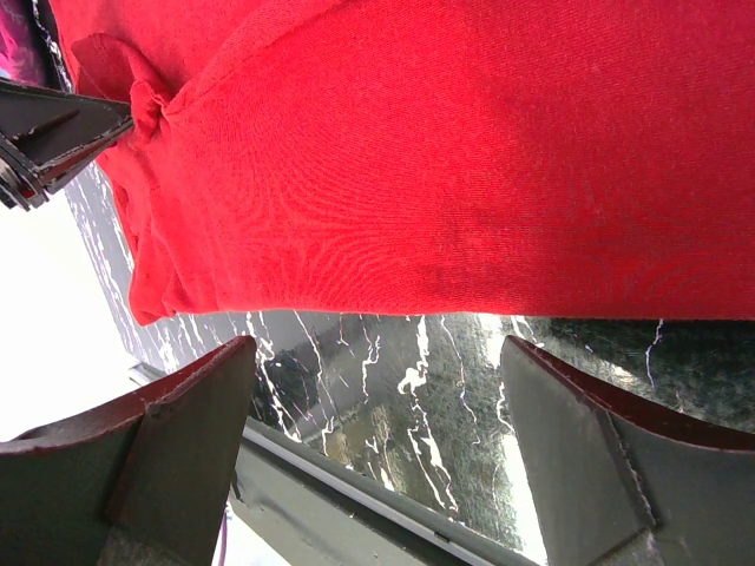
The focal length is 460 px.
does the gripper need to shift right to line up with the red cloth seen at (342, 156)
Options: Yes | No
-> No
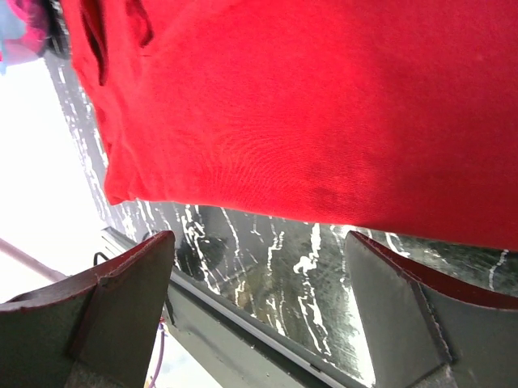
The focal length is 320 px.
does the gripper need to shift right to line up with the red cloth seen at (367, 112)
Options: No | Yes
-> Yes
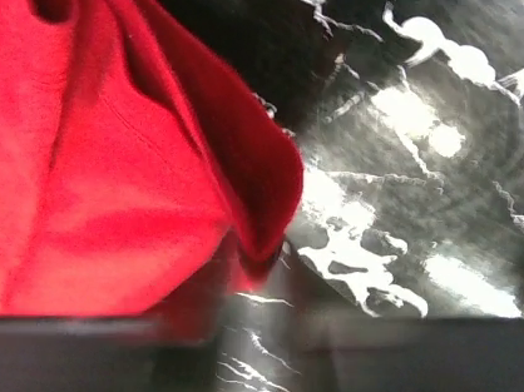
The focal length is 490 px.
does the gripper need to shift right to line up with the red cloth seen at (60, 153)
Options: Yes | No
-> No
